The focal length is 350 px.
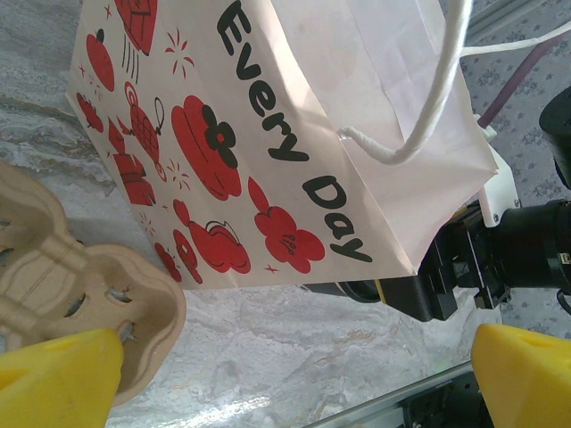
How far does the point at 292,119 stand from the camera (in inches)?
5.08

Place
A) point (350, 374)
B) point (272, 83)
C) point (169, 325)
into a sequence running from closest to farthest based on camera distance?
point (272, 83) → point (169, 325) → point (350, 374)

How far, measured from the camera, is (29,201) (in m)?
0.24

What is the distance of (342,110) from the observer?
10.10 inches

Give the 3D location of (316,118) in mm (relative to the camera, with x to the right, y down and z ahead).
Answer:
(9, -34, 125)

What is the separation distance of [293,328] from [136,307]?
181 mm

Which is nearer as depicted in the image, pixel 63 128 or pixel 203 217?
pixel 203 217

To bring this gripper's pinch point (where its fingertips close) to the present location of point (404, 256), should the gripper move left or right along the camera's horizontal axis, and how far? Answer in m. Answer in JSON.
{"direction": "right", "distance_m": 0.042}

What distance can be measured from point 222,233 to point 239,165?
64mm

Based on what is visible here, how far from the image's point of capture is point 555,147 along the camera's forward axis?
0.17m

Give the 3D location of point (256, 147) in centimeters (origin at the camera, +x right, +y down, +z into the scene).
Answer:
(-1.4, -2.9, 15.1)

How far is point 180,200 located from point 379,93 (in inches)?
6.02

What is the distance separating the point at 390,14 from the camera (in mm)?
213

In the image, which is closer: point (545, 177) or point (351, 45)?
point (351, 45)

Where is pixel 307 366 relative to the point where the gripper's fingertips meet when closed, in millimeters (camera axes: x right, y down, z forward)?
(19, 144, 316)

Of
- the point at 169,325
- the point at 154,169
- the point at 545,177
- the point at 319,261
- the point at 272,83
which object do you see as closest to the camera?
the point at 272,83

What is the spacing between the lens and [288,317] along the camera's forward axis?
1.335ft

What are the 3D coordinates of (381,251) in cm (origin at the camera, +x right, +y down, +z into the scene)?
(3.6, 1.5, 13.7)

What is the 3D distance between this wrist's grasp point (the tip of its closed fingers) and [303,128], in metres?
0.07

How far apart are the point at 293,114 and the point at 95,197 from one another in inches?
10.13

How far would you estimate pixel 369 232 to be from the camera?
0.14 meters

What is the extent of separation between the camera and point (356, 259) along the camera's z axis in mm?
150

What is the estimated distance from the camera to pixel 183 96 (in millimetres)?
173

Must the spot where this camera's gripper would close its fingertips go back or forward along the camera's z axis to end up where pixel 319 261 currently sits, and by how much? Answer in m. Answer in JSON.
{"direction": "forward", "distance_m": 0.075}

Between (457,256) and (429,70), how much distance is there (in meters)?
0.12

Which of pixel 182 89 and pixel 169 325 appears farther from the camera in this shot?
pixel 169 325

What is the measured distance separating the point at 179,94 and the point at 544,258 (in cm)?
23.6
